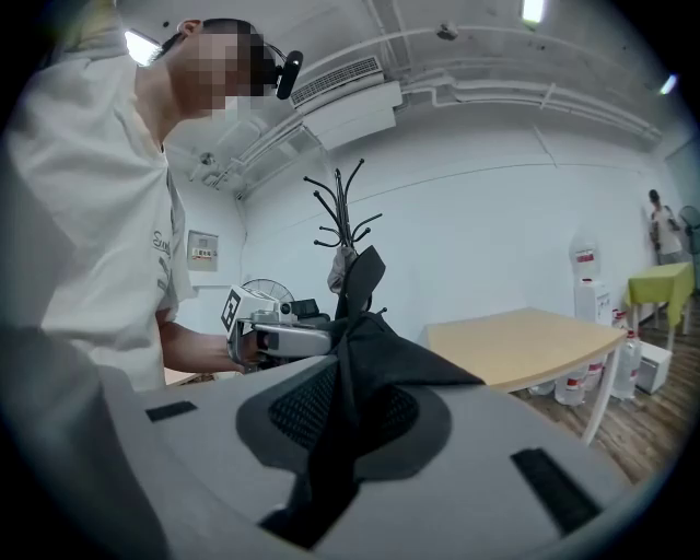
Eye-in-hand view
In the real scene, the spot at (223,166) and the coat rack at (341,213) are separated by 2.37 metres, point to point.
By my estimate, the coat rack at (341,213) is 0.70 metres from the camera.
The spot at (427,194) appears at a camera distance of 1.43 metres.
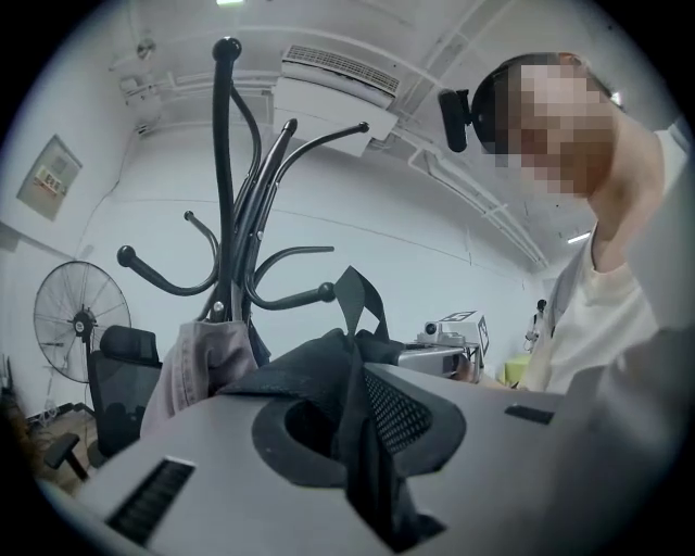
In the real scene, the rack at (225,175) and the spot at (404,190) are separated by 1.98 metres, point to point.
By my estimate, the rack at (225,175) is 0.10 metres from the camera.
The spot at (404,190) appears at a camera distance of 1.69 metres.
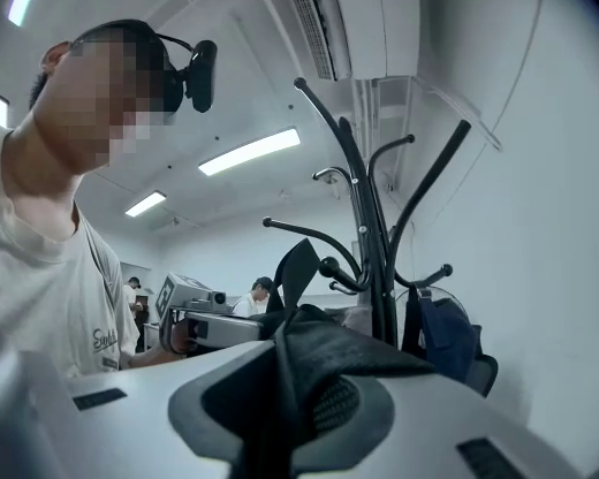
In the real scene, the spot at (167,226) and the spot at (253,136) are separated by 3.16 metres, point to point.
By my estimate, the spot at (444,246) is 1.44 metres from the camera.
The spot at (253,136) appears at a camera distance of 2.03 metres.
